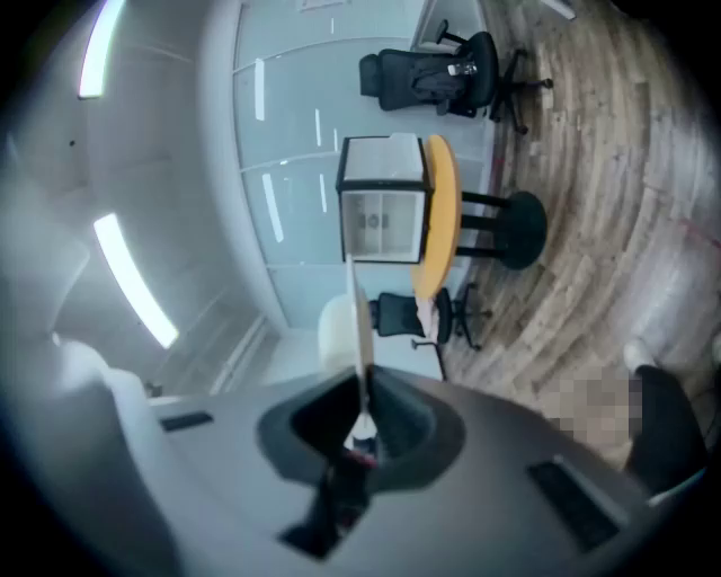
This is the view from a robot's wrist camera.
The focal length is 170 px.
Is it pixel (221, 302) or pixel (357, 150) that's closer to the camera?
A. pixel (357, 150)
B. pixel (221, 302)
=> A
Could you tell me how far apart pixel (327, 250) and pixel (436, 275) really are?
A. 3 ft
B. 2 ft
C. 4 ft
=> C
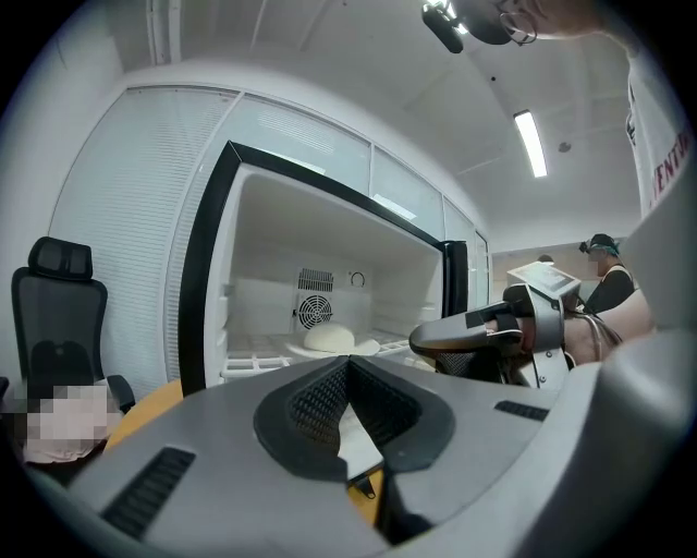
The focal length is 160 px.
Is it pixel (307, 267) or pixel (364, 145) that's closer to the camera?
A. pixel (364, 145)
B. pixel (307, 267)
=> B
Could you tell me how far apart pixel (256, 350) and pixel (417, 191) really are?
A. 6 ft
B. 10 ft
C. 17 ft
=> A
